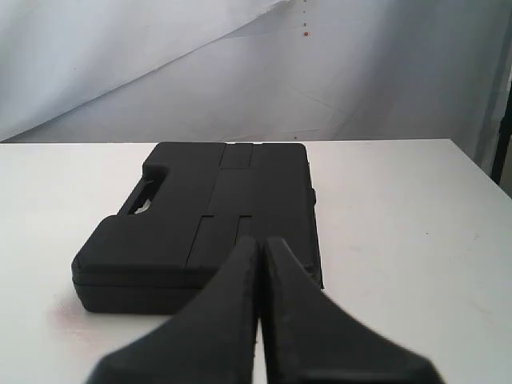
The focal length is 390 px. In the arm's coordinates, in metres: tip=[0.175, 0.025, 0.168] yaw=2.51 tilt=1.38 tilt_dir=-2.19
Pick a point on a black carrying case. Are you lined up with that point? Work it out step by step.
Black carrying case: at (201, 217)
Where the gripper would land if lowered straight down: below the picture
Offset right in the picture ≈ -0.058 m
Offset up in the picture ≈ 0.232 m
Picture right, in the arm's axes = (cos(yaw), sin(yaw)) = (cos(2.51), sin(2.51)) = (-0.807, 0.590)
Picture up, in the arm's axes = (-sin(yaw), cos(yaw)) = (-0.590, -0.807)
Move = offset right · picture right + offset up · picture up = -0.058 · (-0.807, 0.590) + 0.232 · (-0.590, -0.807) = (-0.090, -0.221) m
Target = tip + move = (0.175, 0.025) + (-0.090, -0.221) = (0.085, -0.196) m
Length of the move = √((-0.090)² + (-0.221)²) = 0.239 m
Lined up (within 0.02 m)? 0.239 ≥ 0.02, so no
